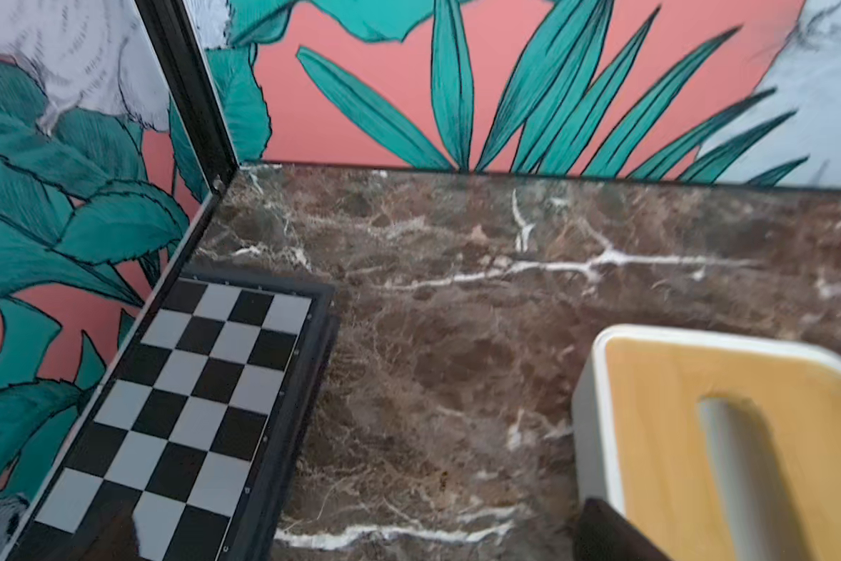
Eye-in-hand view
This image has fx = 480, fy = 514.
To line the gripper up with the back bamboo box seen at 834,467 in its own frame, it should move 23 cm right and 10 cm down.
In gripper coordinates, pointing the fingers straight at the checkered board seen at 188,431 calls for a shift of 10 cm left and 13 cm down.
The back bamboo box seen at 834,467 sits 27 cm from the gripper's fingertips.
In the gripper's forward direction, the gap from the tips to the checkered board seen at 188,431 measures 15 cm.
